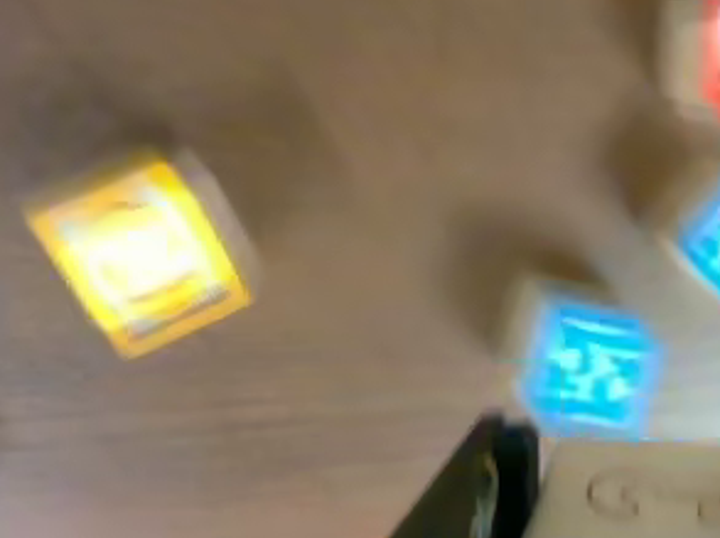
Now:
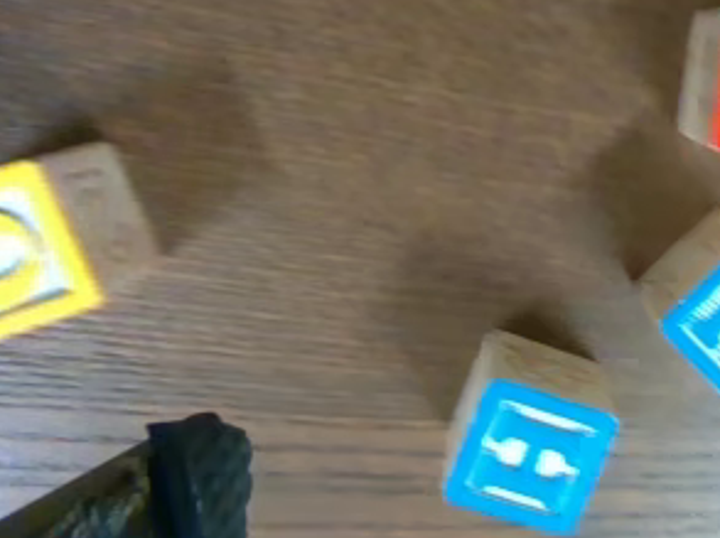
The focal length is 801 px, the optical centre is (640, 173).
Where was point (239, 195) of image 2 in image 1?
[311, 182]
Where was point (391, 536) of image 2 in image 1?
hidden
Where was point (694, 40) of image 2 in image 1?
[668, 21]
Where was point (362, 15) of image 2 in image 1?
[402, 23]
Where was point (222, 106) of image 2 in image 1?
[291, 109]
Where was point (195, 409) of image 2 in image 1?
[287, 368]
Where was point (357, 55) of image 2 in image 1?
[400, 56]
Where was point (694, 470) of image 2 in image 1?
[695, 368]
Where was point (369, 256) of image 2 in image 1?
[424, 223]
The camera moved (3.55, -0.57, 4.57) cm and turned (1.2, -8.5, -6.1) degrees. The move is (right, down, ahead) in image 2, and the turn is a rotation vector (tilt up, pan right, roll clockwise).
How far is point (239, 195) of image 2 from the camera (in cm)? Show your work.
In image 1: (311, 182)
Lens distortion: small
Without the rotation = (311, 182) rotated by (-1.2, 8.5, 6.1) degrees = (443, 171)
Parallax in x = 443 − 239 = 204 px
Pixels from centre = 443 − 640 = -197 px
Depth = (focal length × move right − pixels from centre × move ahead) ÷ parallax = (801 × 3.55 − (-197) × 4.57) ÷ 204 = (2843.55 − (-900.29)) ÷ 204 = 3743.84 ÷ 204 = 18.4 cm
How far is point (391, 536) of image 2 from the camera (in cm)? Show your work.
In image 1: hidden, so can't triangulate
Estimated depth ≈ 20.3 cm
